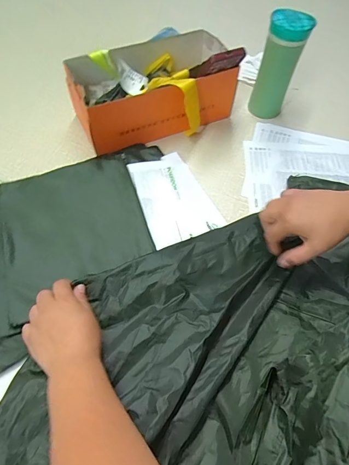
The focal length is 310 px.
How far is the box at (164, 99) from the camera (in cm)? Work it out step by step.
Opposite edges: (69, 96), (244, 56)
Physical span ≈ 35.3 cm
Apparent span = √((244 - 69)² + (96 - 56)²) = 180 px
Distance = focal length · physical span / apparent span = 310 · 35.3 / 180 = 60.8 cm
